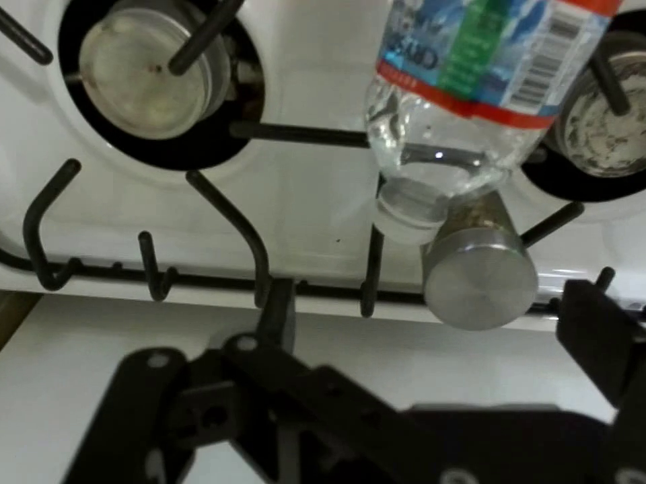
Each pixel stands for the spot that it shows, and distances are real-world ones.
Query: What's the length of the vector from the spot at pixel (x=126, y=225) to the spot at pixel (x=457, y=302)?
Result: 20.7 cm
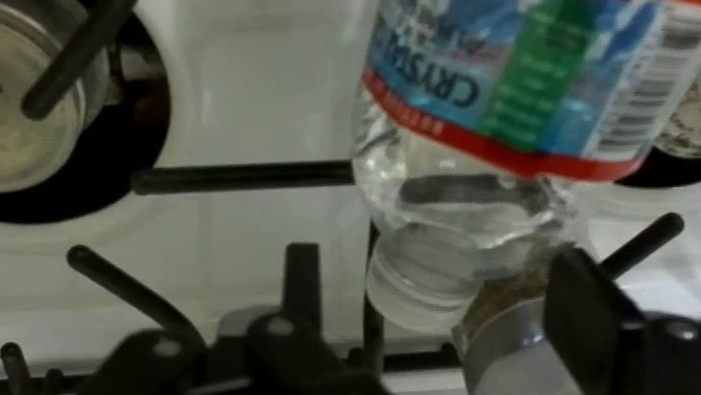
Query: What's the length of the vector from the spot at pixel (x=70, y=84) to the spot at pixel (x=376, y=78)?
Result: 7.2 cm
